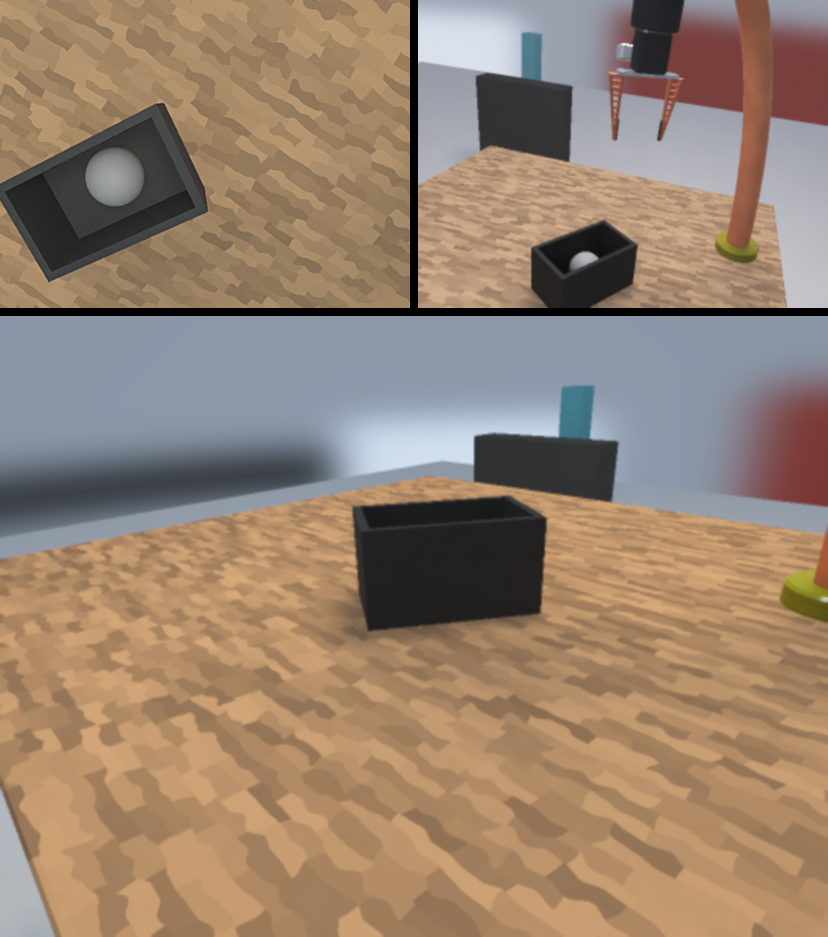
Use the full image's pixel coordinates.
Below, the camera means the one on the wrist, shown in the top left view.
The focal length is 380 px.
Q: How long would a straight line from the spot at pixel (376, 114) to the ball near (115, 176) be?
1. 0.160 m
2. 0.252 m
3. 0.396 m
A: 2
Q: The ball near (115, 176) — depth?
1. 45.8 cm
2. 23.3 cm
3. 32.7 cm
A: 3
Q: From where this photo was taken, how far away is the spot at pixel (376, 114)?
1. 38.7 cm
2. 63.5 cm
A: 1
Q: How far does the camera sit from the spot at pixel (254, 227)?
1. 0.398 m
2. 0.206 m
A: 1
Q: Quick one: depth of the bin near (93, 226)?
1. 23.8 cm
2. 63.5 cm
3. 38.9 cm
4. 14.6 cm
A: 3
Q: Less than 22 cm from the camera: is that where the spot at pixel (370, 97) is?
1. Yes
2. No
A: 2
